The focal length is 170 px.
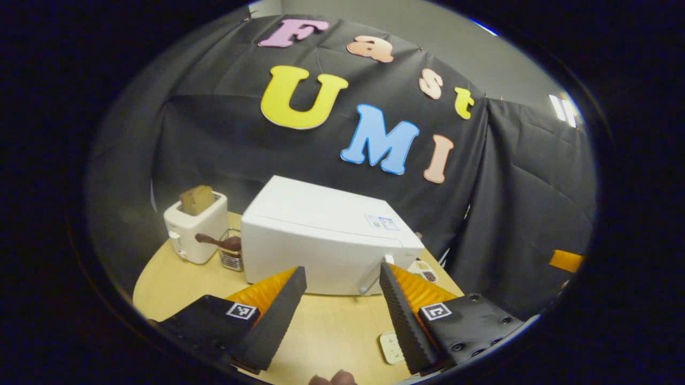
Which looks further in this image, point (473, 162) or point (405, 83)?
point (473, 162)

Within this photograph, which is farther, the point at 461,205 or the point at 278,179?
the point at 461,205

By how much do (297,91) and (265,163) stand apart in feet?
1.239

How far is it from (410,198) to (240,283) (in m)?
0.962

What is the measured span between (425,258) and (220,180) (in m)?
1.085

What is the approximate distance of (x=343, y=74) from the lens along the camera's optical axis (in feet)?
1.964

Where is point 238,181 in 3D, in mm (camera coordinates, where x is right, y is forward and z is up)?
(-452, 636, 71)

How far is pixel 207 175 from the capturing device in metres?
0.566

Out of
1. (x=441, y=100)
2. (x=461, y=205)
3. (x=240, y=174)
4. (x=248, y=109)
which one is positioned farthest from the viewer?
(x=461, y=205)

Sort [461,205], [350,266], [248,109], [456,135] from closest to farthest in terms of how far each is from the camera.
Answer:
[350,266] < [248,109] < [456,135] < [461,205]

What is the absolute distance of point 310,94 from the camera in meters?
0.603

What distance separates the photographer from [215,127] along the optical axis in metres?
0.507

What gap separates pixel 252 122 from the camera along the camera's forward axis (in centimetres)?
56.5

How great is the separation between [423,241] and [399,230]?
82.9 centimetres

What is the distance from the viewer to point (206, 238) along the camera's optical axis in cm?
31.8

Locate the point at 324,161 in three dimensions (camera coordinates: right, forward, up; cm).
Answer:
(-8.7, 74.9, 17.5)

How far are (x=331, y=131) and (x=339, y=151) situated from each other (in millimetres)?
107

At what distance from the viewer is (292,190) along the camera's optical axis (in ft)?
1.630

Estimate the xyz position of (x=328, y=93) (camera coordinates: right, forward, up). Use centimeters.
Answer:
(-6.6, 61.9, 50.4)

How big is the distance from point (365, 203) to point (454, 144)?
0.851 meters

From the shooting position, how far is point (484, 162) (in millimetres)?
933

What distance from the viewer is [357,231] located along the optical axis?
38.3 cm

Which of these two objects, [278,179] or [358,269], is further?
[278,179]
